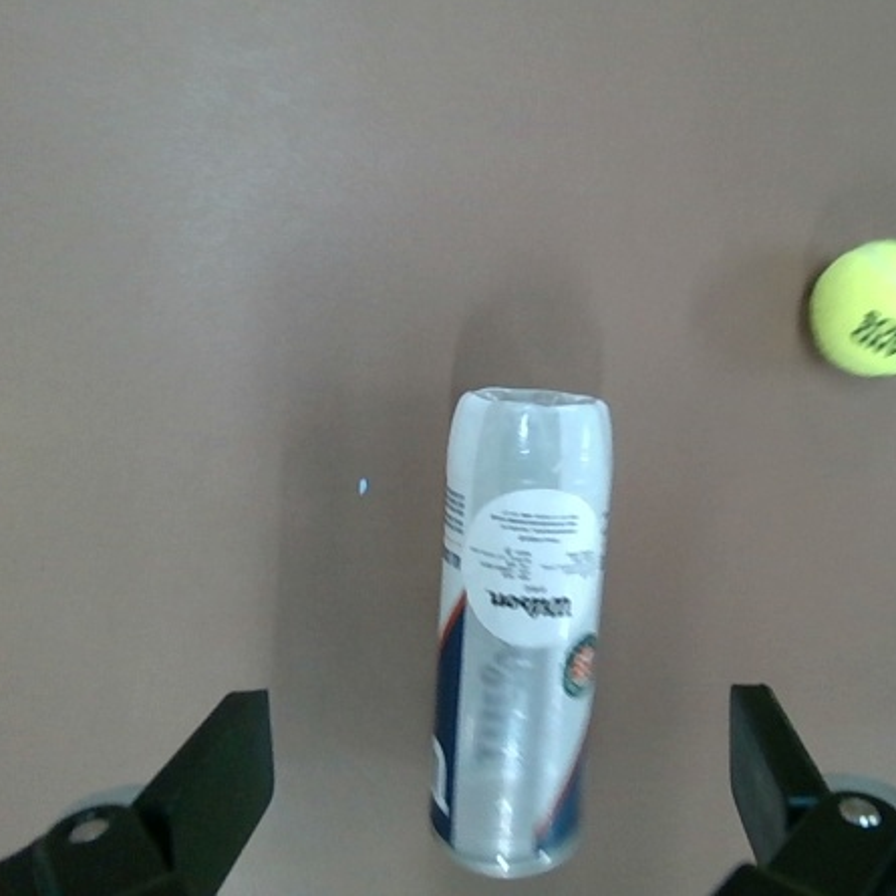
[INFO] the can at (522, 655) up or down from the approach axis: down
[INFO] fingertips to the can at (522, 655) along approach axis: 168 mm
